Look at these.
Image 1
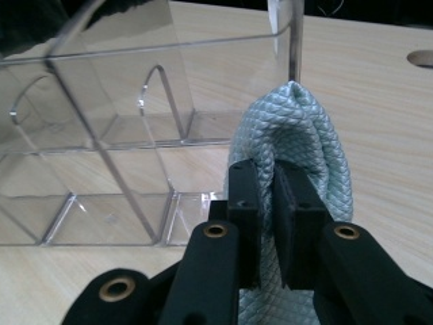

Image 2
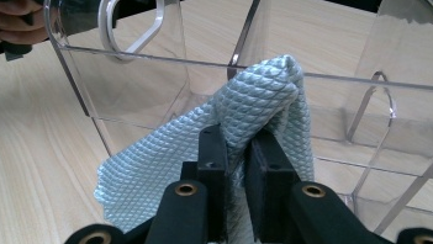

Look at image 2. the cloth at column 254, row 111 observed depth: 8.9 cm
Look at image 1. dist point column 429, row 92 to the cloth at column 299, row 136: 24.5 cm
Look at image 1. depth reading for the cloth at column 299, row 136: 9.5 cm
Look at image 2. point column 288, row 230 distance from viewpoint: 7.1 cm
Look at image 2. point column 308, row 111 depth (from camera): 9.9 cm
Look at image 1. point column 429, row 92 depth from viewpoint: 26.0 cm
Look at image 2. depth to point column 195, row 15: 48.8 cm
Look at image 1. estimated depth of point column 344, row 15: 171.1 cm
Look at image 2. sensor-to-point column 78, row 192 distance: 20.4 cm
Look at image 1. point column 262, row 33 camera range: 42.8 cm
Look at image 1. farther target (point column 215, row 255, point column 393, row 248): point column 393, row 248
